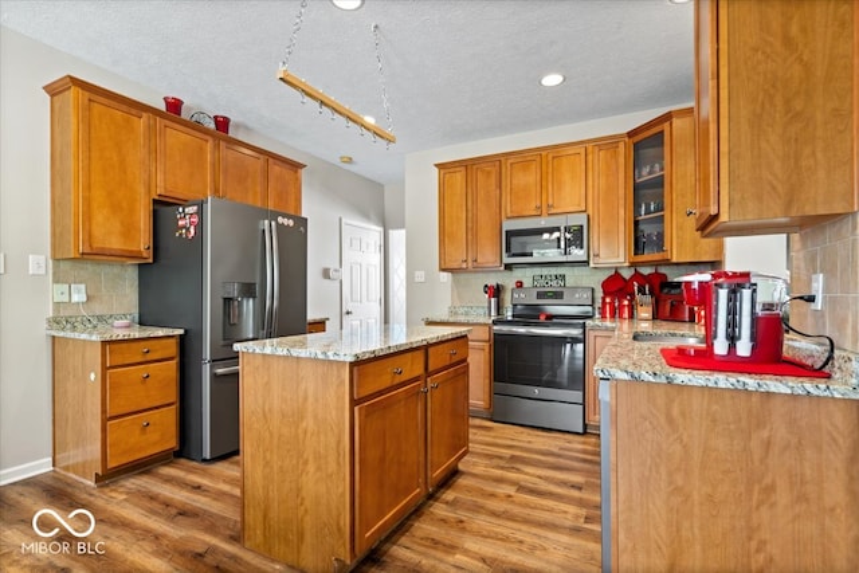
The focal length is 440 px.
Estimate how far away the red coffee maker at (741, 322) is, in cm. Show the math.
Edge pixels: (685, 297), (788, 297)
Physical size ≈ 32.2 cm
Size in pixels = 788 − 685 = 103 px
Depth = focal length × physical size ÷ size in pixels = 440 × 32.2 ÷ 103 = 137.6 cm
